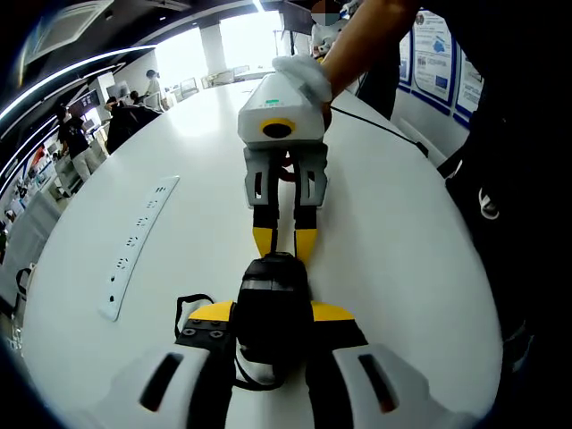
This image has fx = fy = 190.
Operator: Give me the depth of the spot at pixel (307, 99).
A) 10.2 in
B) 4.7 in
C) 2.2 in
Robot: B) 4.7 in
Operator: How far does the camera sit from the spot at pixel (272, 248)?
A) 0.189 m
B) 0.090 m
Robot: A) 0.189 m
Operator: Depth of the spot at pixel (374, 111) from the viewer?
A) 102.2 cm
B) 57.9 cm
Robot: B) 57.9 cm
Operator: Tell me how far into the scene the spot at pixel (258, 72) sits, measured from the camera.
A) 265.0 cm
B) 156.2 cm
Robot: A) 265.0 cm
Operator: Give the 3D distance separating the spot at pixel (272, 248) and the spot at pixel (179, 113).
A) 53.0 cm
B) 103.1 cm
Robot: B) 103.1 cm
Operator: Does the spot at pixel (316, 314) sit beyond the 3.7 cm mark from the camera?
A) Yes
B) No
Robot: A) Yes
